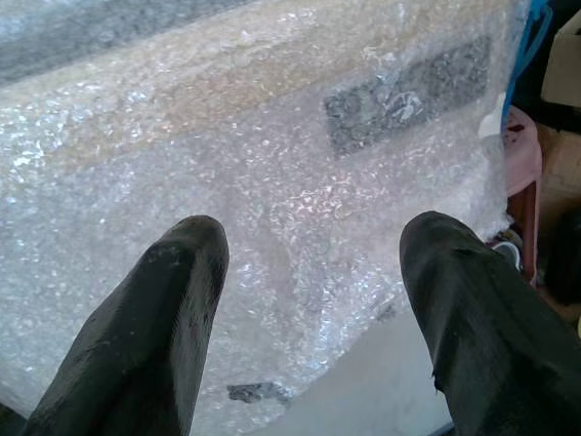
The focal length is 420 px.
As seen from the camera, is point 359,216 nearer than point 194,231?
No

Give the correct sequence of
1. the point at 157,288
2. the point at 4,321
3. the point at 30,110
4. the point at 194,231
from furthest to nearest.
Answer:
the point at 4,321 → the point at 30,110 → the point at 194,231 → the point at 157,288

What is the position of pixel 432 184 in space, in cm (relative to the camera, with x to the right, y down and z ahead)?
(11.4, -2.7, 33.3)

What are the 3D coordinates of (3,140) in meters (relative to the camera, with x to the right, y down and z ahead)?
(-0.163, -0.044, 0.235)

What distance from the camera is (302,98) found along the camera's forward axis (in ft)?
0.89

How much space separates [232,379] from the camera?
33.7 cm

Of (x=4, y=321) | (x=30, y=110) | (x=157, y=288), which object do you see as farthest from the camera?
(x=4, y=321)

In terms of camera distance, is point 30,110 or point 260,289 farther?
point 260,289

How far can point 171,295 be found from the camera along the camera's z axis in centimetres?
6.6

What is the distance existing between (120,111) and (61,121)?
33 mm

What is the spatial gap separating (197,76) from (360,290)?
0.20 metres

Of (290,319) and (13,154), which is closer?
(13,154)

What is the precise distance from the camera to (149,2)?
254 mm

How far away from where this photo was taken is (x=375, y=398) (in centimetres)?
59.7

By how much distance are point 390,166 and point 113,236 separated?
201mm

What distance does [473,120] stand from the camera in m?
0.34

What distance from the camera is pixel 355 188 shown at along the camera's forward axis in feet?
1.00

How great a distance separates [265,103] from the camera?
0.864 ft

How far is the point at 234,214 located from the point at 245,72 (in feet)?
0.30

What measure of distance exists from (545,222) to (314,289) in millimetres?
812

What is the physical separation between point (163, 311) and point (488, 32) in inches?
12.98

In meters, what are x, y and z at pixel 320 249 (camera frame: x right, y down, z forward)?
(0.022, 0.023, 0.307)

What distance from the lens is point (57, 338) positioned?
11.53 inches
